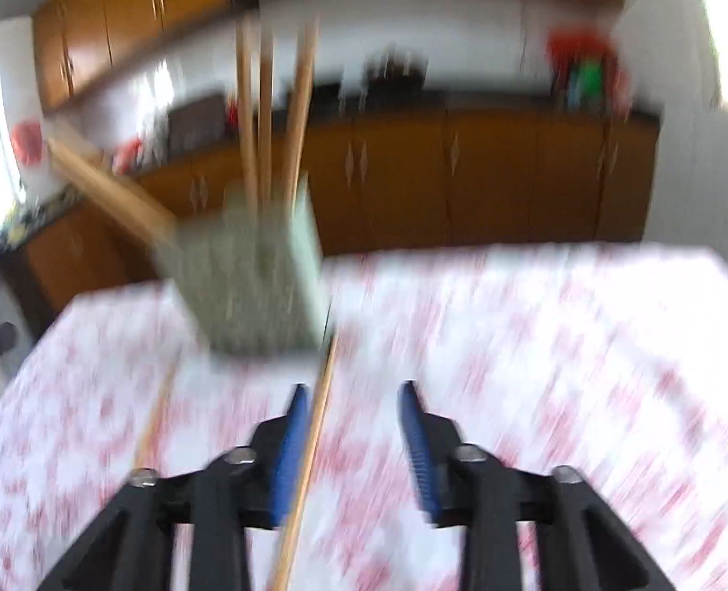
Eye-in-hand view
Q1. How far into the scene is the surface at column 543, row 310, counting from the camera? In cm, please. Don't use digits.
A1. thirty-two centimetres

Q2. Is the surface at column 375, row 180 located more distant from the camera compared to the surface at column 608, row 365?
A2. yes

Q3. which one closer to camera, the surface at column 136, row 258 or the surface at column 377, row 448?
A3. the surface at column 377, row 448

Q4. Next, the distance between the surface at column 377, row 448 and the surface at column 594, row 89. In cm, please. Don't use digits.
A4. two hundred centimetres

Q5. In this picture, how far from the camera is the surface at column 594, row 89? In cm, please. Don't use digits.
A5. one hundred twenty centimetres

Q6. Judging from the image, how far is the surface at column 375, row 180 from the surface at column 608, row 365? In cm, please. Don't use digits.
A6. one hundred twenty-four centimetres

